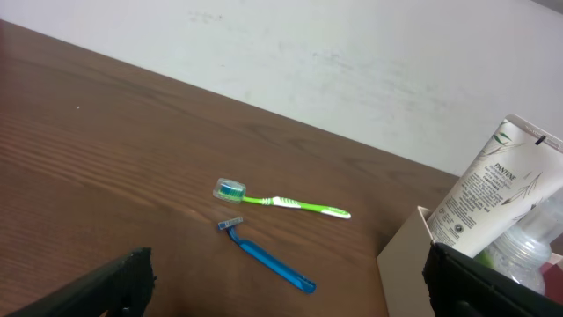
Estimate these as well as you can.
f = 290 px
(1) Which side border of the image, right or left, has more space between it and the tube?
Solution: left
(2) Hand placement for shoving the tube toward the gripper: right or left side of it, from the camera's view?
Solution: right
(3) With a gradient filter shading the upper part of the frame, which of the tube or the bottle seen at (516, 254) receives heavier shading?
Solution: the tube
